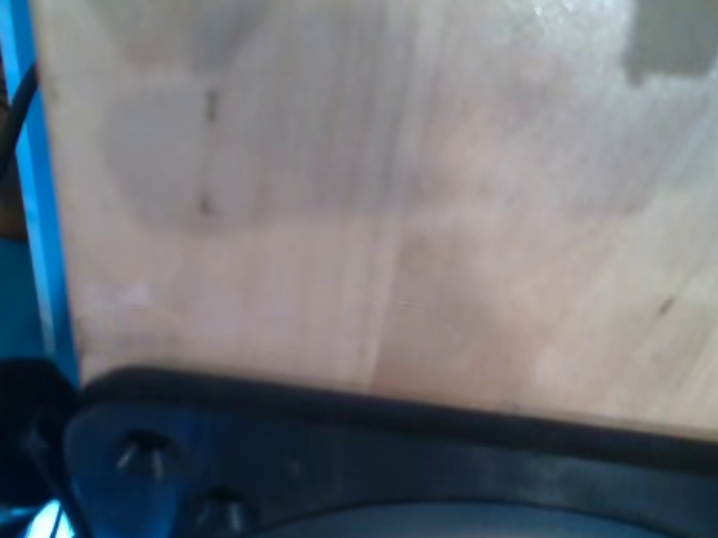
What's the spatial distance between the point at (277, 136) and the point at (409, 468)? I need it in centimetres. Just the number.

5.5

So how far away from us is the point at (352, 128) in this picture? I need it in centimetres. Just the number.

10.5

How far does the camera sit from the point at (409, 468)? I need it in centimetres. Just the number.

13.5

Find the distance between the point at (182, 275) and the camera. I need it in centimetres. Just the number.

12.1

